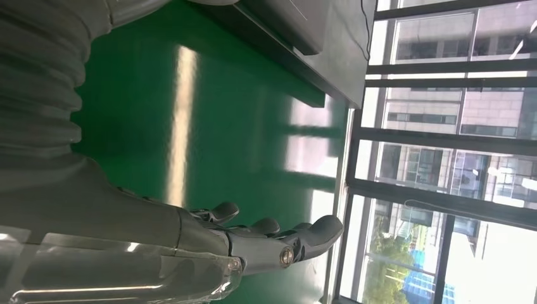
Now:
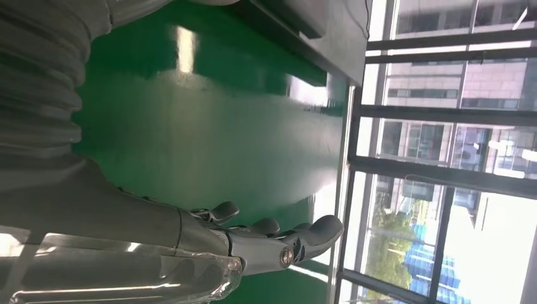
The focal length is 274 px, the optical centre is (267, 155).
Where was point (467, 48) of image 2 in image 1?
[466, 75]
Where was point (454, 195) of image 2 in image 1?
[454, 221]
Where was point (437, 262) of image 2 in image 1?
[438, 290]
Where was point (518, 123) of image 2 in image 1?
[517, 151]
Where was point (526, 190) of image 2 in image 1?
[525, 220]
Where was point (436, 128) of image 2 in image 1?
[435, 153]
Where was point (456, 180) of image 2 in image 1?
[456, 207]
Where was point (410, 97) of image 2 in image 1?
[409, 121]
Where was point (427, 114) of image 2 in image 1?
[426, 139]
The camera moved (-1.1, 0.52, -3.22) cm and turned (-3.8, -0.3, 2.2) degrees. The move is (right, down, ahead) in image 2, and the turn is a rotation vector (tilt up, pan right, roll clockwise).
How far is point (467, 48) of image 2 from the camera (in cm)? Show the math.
In image 1: (466, 75)
Lens distortion: small
Without the rotation = (466, 75) rotated by (3.8, 0.3, -2.2) degrees = (469, 47)
Disparity in x = 469 - 467 = 2 px, too small to triangulate
Depth by eye ≈ 273.5 cm
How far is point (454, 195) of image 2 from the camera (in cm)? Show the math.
In image 1: (454, 221)
Lens distortion: small
Without the rotation = (454, 221) rotated by (3.8, 0.3, -2.2) degrees = (456, 195)
Disparity in x = 456 - 454 = 2 px, too small to triangulate
Depth by eye ≈ 292.6 cm
